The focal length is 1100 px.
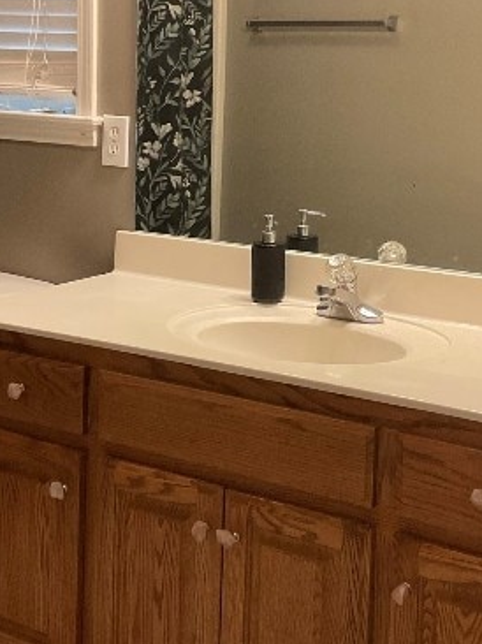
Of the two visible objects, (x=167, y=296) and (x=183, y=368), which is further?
(x=167, y=296)

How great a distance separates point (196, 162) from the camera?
2528 mm

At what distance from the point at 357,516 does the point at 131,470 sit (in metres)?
0.46

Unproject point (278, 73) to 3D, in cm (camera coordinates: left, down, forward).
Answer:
(-8, -54, 236)

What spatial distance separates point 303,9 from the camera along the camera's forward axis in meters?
2.30

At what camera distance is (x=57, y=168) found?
2.74 meters

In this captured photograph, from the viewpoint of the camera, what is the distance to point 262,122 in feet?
7.87

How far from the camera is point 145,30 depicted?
2.53 m

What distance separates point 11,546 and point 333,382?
85cm

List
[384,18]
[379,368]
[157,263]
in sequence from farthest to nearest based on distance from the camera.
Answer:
[157,263], [384,18], [379,368]

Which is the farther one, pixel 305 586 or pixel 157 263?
pixel 157 263

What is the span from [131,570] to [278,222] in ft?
2.58

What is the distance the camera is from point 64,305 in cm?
230

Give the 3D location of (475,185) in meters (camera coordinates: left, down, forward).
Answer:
(-0.46, -0.27, 2.13)

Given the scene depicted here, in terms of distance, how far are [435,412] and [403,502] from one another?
0.17 metres

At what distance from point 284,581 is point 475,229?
0.76 meters

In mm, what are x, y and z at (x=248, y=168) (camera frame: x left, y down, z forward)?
(-17, -343, 2439)

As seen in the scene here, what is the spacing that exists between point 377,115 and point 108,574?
1041mm

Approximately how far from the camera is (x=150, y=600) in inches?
82.5

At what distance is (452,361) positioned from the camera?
1930mm

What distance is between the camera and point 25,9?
2.73 metres

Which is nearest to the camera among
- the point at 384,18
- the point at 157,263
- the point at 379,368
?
the point at 379,368

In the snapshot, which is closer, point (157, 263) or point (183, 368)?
point (183, 368)
